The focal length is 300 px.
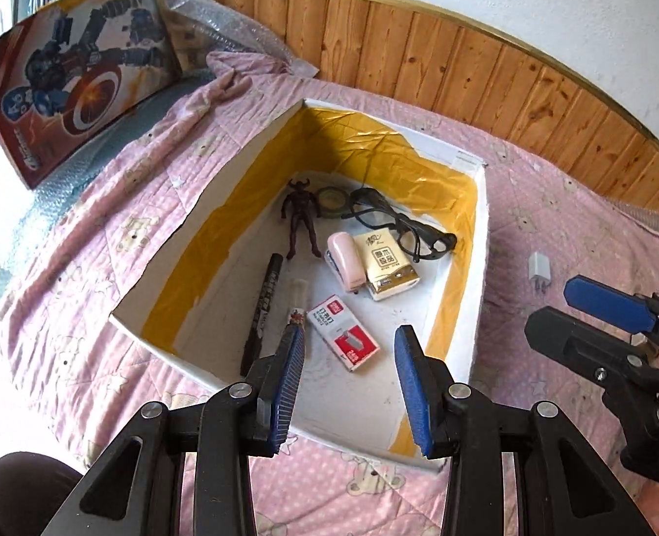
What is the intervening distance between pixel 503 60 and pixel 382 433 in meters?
0.65

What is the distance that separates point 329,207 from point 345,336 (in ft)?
0.55

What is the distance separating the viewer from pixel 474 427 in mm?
61

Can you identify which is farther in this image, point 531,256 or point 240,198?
point 531,256

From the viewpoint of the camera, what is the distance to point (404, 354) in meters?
0.10

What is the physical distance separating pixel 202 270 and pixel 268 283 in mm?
70

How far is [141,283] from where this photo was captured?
18.1 cm

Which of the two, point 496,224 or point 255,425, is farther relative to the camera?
point 496,224

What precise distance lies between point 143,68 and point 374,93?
528 millimetres

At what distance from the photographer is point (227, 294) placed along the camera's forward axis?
0.30m

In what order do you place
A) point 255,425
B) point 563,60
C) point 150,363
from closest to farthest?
point 255,425, point 150,363, point 563,60

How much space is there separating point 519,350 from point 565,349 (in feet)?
0.86

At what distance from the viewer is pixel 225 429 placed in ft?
0.21

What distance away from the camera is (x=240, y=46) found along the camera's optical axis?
525 millimetres

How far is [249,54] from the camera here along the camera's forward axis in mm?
536

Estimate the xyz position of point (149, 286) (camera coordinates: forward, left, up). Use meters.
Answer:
(0.192, 0.131, -0.015)

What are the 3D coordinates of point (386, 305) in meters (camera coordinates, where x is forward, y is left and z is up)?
(0.318, -0.060, -0.040)

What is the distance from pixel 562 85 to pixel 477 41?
0.649 ft

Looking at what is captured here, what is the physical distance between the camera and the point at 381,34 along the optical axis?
0.47 meters

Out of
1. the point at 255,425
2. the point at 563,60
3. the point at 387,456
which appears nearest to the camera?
the point at 255,425

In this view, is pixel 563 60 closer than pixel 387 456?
No

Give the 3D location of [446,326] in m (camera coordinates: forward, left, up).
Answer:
(0.237, -0.097, -0.050)

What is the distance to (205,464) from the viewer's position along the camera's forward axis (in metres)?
0.05
